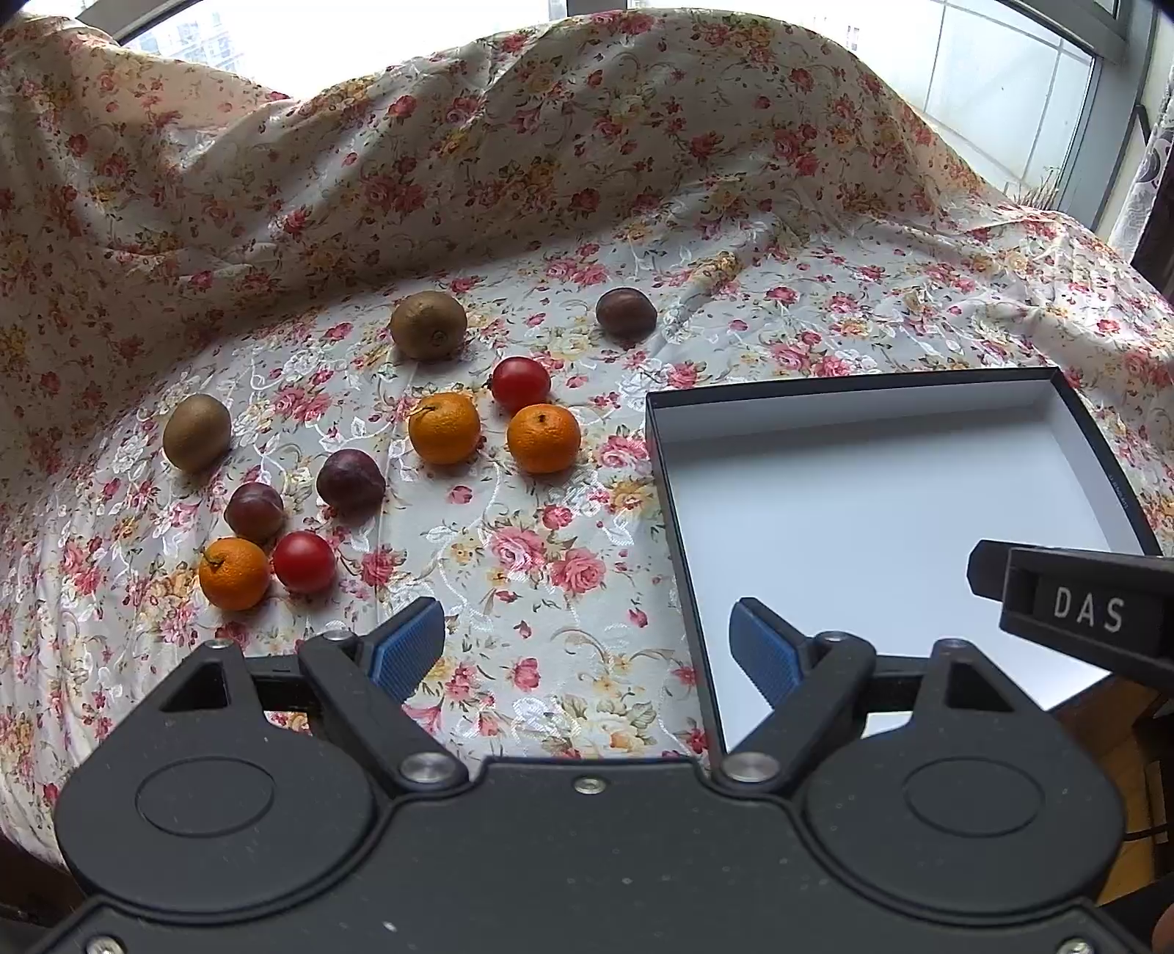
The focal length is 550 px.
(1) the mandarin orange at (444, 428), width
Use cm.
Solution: 4.2 centimeters
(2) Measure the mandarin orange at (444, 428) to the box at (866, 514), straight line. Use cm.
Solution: 24.2 centimeters
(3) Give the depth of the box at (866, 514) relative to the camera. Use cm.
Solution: 28.2 centimeters
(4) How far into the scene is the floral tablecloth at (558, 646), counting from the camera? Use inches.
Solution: 9.9 inches
